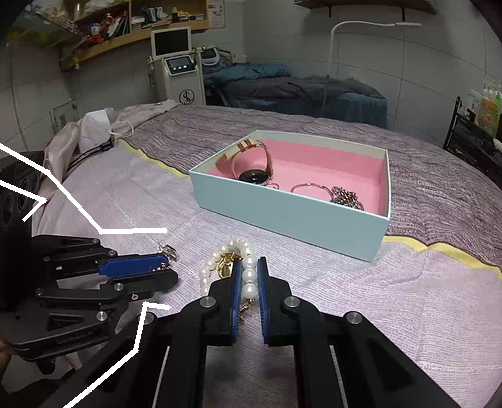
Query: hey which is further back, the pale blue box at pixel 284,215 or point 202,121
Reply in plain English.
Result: Comparing point 202,121 and the pale blue box at pixel 284,215, the more distant object is point 202,121.
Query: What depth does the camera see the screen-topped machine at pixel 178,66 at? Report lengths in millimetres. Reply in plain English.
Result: Seen from the camera, the screen-topped machine at pixel 178,66 lies at a depth of 1257 mm.
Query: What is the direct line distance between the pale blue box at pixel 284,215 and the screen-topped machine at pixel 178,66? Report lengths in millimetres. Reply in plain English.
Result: The estimated distance from the screen-topped machine at pixel 178,66 to the pale blue box at pixel 284,215 is 1669 mm.
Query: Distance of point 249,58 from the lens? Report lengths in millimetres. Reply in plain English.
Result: Point 249,58 appears at a camera distance of 2308 mm.
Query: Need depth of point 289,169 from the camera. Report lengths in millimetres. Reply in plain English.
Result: In camera coordinates, point 289,169 has a depth of 287 mm.
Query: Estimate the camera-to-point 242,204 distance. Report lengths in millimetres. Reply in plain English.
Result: Measured from the camera, point 242,204 is 193 mm away.
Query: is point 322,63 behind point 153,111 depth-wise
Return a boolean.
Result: True
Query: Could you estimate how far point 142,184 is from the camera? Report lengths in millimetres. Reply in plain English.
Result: Point 142,184 is at a depth of 290 mm.
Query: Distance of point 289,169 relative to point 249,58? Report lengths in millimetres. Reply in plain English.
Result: In the real scene, point 249,58 and point 289,169 are separated by 2857 mm, point to point.
